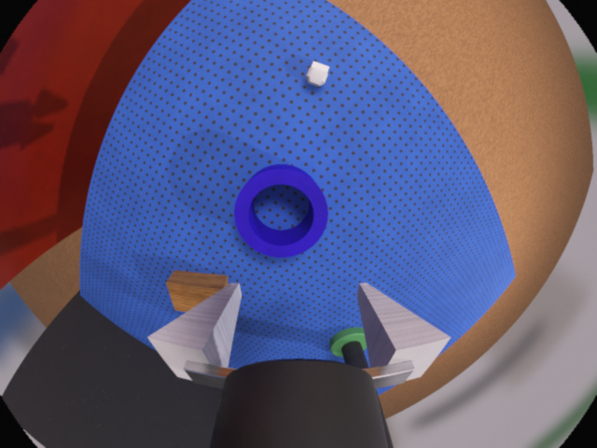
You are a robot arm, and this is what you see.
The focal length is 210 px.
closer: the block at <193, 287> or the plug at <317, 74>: The plug.
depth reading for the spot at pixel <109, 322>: 36.4 centimetres.
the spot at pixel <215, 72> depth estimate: 21.4 centimetres.
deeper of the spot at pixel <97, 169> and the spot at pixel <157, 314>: The spot at pixel <157, 314>.
